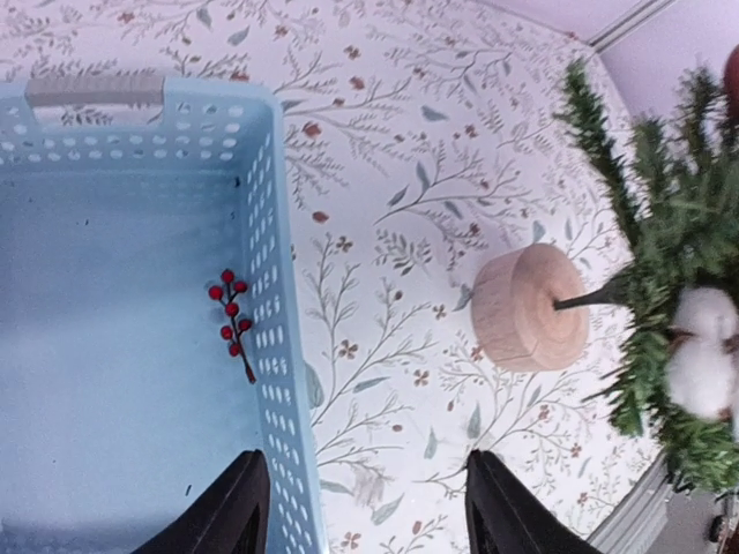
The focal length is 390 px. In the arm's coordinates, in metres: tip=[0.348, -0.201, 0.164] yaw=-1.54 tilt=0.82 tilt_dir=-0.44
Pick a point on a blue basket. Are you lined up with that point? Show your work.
Blue basket: pixel (129, 406)
Where the gripper would land, going straight down: (281, 426)
Error right in the picture ≈ -0.082 m
Error up in the picture ≈ 0.001 m
Picture right, in the arm's axes = (cos(yaw), sin(yaw)) = (cos(-1.54), sin(-1.54)) = (0.031, -1.000)
Picture up, in the arm's axes = (-sin(yaw), cos(yaw)) = (1.000, 0.031)
Move = error right × picture right + error up × picture up = -0.082 × (0.031, -1.000) + 0.001 × (1.000, 0.031) = (-0.002, 0.082) m
Target = tip + move = (0.348, -0.201) + (-0.002, 0.082) = (0.346, -0.119) m
Length of the move = √((-0.002)² + 0.082²) = 0.082 m
Lined up (within 0.02 m)? 0.082 ≥ 0.02, so no
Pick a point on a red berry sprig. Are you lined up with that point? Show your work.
Red berry sprig: pixel (226, 293)
Where the gripper would land, going straight down: (281, 426)
Error right in the picture ≈ -0.024 m
Error up in the picture ≈ 0.075 m
Picture right, in the arm's axes = (cos(yaw), sin(yaw)) = (cos(-1.54), sin(-1.54)) = (0.031, -1.000)
Picture up, in the arm's axes = (-sin(yaw), cos(yaw)) = (1.000, 0.031)
Move = error right × picture right + error up × picture up = -0.024 × (0.031, -1.000) + 0.075 × (1.000, 0.031) = (0.074, 0.026) m
Target = tip + move = (0.348, -0.201) + (0.074, 0.026) = (0.422, -0.175) m
Length of the move = √(0.074² + 0.026²) = 0.078 m
Lined up (within 0.02 m)? 0.078 ≥ 0.02, so no
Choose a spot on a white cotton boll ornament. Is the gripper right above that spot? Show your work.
White cotton boll ornament: pixel (701, 374)
Where the gripper would land, going straight down: (281, 426)
Error right in the picture ≈ 0.131 m
Error up in the picture ≈ 0.015 m
Picture right, in the arm's axes = (cos(yaw), sin(yaw)) = (cos(-1.54), sin(-1.54)) = (0.031, -1.000)
Picture up, in the arm's axes = (-sin(yaw), cos(yaw)) = (1.000, 0.031)
Move = error right × picture right + error up × picture up = 0.131 × (0.031, -1.000) + 0.015 × (1.000, 0.031) = (0.019, -0.131) m
Target = tip + move = (0.348, -0.201) + (0.019, -0.131) = (0.367, -0.332) m
Length of the move = √(0.019² + (-0.131)²) = 0.132 m
Lined up (within 0.02 m)? 0.132 ≥ 0.02, so no
